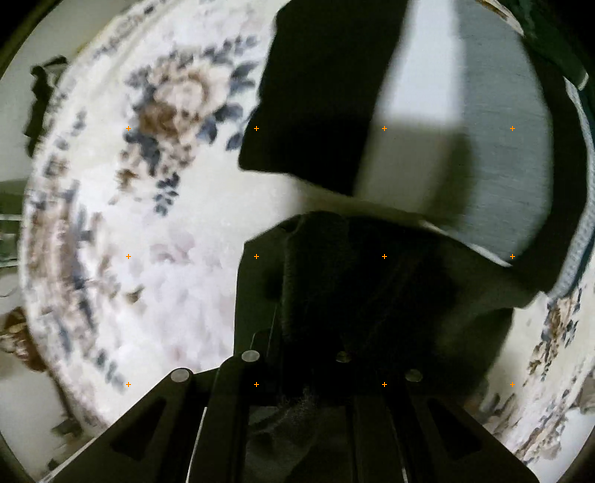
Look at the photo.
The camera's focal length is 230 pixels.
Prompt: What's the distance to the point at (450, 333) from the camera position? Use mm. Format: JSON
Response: {"value_mm": 132}

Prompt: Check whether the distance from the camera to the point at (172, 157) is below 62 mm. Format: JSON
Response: {"value": false}

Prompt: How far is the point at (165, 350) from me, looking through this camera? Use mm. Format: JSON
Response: {"value_mm": 160}

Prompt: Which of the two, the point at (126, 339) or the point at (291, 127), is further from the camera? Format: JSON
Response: {"value": "point at (126, 339)"}

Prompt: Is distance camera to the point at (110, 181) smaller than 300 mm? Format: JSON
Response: {"value": true}

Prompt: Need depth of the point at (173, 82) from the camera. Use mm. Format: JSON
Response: {"value_mm": 146}

